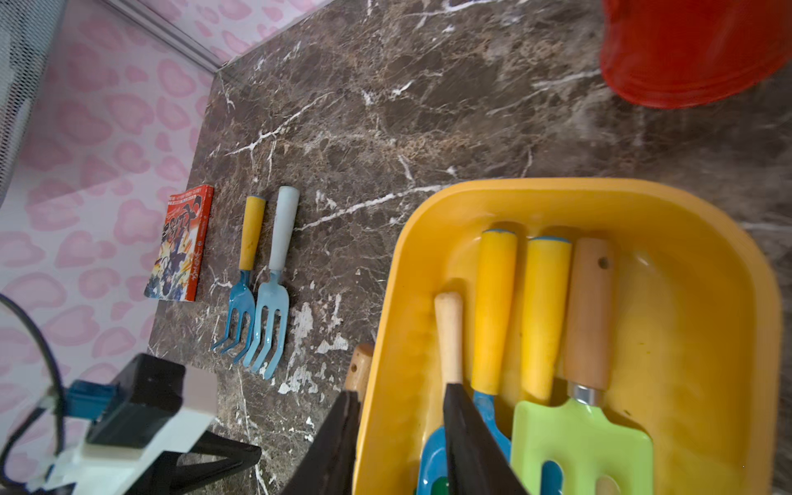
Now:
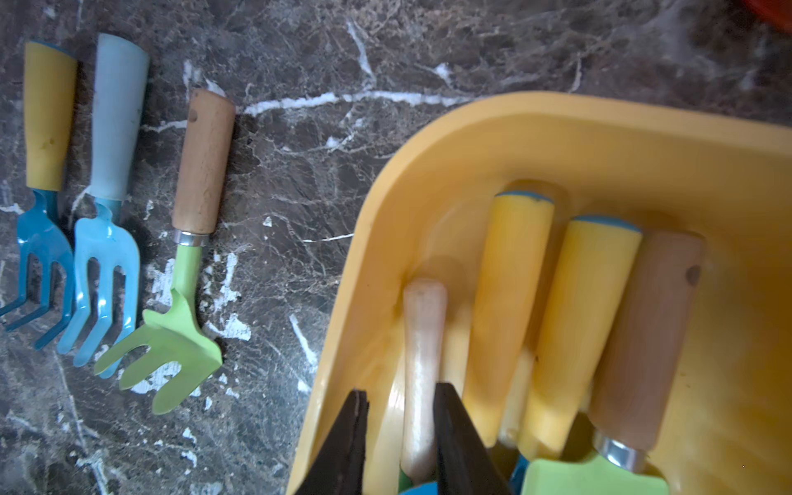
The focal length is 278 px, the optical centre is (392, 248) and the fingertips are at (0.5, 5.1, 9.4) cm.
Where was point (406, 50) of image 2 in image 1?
[430, 163]
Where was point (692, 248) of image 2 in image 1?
[601, 246]
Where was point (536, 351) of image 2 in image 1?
[520, 330]
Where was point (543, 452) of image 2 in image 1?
[530, 398]
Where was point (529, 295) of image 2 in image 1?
[507, 291]
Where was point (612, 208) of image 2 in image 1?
[554, 230]
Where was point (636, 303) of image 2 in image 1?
[575, 287]
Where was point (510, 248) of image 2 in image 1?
[489, 263]
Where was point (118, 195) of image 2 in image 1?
[280, 267]
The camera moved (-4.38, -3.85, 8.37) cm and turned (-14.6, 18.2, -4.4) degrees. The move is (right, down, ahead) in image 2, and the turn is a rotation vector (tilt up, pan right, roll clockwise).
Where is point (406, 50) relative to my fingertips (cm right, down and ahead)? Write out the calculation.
In image 1: (430, 163)
Lens distortion: small
With the camera's turn undone = (430, 163) rotated by (14.6, -18.2, 4.4) degrees = (350, 76)
Disparity in x = 350 − 406 = -56 px
Pixels from centre = 350 − 392 = -42 px
Depth = (focal length × move right − pixels from centre × move ahead) / disparity = (278 × (-4.38) − (-42) × 8.37) / (-56) = (-1217.64 − (-351.54)) / (-56) = -866.1 / (-56) = 15.5 cm
Right of the camera ≈ 0.8 cm
Down from the camera ≈ -10.3 cm
From the fingertips = (right, down, depth) − fingertips = (0.8, -10.3, 15.5) − (0.5, 5.1, 9.4) = (0.3, -15.4, 6.1) cm
Between the fingers? no
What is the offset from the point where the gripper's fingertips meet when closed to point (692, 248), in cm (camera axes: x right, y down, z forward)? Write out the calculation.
In image 1: (601, 246)
Lens distortion: small
With the camera's turn undone = (601, 246) rotated by (14.6, -18.2, 4.4) degrees = (492, 190)
Disparity in x = 492 − 692 = -200 px
Pixels from centre = 492 − 392 = 100 px
Depth = (focal length × move right − pixels from centre × move ahead) / disparity = (278 × (-4.38) − 100 × 8.37) / (-200) = (-1217.64 − 837) / (-200) = -2054.64 / (-200) = 10.3 cm
Right of the camera = (x − centre x) × depth / focal length = (692 − 392) × 10.3 / 278 = 11.1 cm
Down from the camera = (y − centre y) × depth / focal length = (248 − 248) × 10.3 / 278 = 0.0 cm
From the fingertips = (right, down, depth) − fingertips = (11.1, 0.0, 10.3) − (0.5, 5.1, 9.4) = (10.6, -5.1, 0.9) cm
Between the fingers? no
